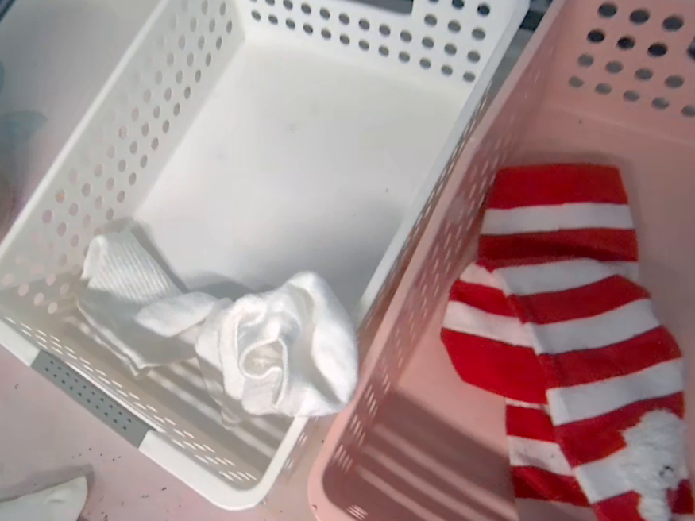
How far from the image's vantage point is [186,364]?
33.3 centimetres

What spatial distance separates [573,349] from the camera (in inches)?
11.18

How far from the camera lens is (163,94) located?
1.176 ft

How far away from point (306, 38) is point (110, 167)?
0.172 metres

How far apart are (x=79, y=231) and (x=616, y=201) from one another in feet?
1.033

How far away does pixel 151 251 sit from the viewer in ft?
1.185

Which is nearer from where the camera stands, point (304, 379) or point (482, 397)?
point (304, 379)

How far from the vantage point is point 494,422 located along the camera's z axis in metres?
0.315

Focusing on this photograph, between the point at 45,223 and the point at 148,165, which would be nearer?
the point at 45,223

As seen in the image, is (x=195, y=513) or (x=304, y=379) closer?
(x=304, y=379)

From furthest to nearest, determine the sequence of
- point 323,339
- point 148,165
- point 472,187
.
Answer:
point 148,165 → point 472,187 → point 323,339

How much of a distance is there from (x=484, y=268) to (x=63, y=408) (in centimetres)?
27.7

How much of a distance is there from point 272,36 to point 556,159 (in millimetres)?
209

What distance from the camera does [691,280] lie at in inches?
13.45

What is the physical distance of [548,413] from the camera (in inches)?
11.97

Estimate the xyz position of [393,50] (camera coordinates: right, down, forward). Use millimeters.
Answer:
(26, -132, 396)

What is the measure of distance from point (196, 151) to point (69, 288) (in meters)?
0.134

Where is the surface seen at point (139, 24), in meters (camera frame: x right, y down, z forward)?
(-0.184, -0.194, 0.458)

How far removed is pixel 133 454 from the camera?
1.029ft

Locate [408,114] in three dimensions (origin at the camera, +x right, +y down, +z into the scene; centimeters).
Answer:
(3.6, -9.1, 39.7)

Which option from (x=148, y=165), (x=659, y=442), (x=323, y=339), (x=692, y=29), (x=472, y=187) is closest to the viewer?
(x=323, y=339)

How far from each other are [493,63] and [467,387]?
6.31 inches

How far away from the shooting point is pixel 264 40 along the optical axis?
1.361 feet
